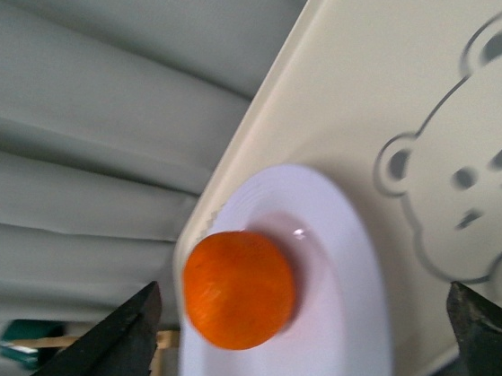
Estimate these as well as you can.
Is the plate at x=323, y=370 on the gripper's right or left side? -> right
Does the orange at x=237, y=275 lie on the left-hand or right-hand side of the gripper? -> I'm going with left.
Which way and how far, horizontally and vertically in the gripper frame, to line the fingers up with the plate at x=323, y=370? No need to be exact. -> The alignment correction needed for the plate at x=323, y=370 in gripper coordinates is 2 cm to the right and 11 cm down.
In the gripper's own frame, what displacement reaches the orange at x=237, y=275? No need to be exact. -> Move 2 cm to the left, 6 cm down and 8 cm forward.
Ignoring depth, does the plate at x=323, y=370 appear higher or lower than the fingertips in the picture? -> In the picture, the plate at x=323, y=370 appears lower than the fingertips.
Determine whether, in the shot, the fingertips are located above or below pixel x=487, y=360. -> The fingertips appear above pixel x=487, y=360 in the shot.
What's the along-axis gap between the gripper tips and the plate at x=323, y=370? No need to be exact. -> About 6 cm, forward only.
